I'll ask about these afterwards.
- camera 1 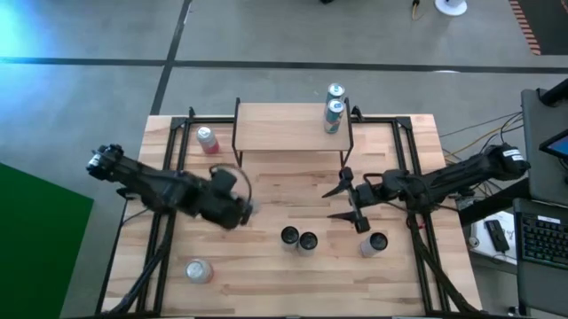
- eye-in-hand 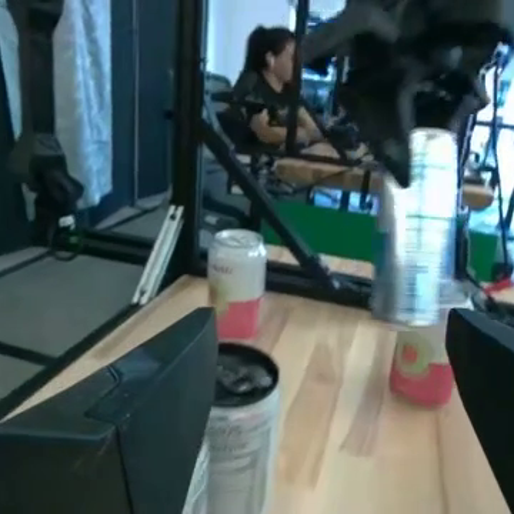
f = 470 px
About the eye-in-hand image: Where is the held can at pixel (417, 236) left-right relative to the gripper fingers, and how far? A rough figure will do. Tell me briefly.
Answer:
I'd say 66 mm right.
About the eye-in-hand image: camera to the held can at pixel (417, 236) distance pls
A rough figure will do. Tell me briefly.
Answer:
The camera is 304 mm from the held can at pixel (417, 236).
